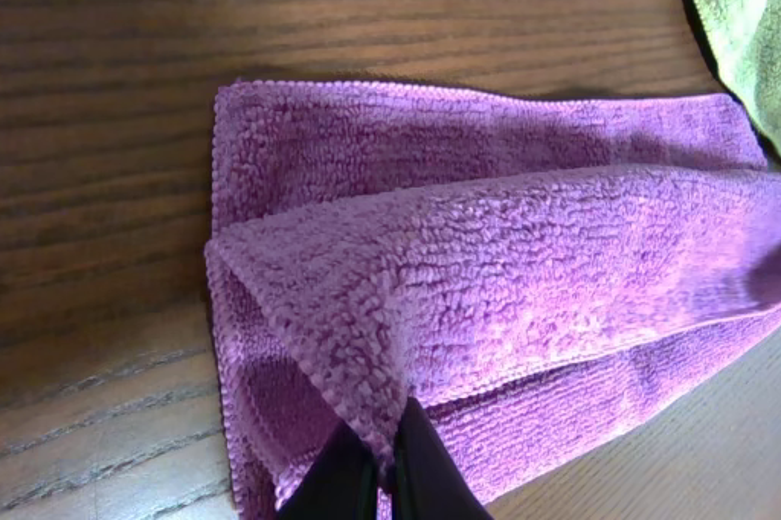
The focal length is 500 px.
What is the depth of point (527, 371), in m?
0.144
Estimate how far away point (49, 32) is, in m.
0.102
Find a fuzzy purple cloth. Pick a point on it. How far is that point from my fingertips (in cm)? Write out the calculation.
Where the fingertips would meet: at (374, 421), depth ≈ 9.5 cm
Fuzzy purple cloth: at (514, 260), depth ≈ 12.3 cm
Ahead = object depth - fingertip depth = 12.3 - 9.5 = 2.8 cm
Right of the fingertips ≈ 3.4 cm
Down from the fingertips ≈ -3.0 cm
Straight-line distance = √(ahead² + right² + down²) = √(2.8² + 3.4² + (-3.0)²) = 5.3 cm
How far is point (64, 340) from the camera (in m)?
0.106
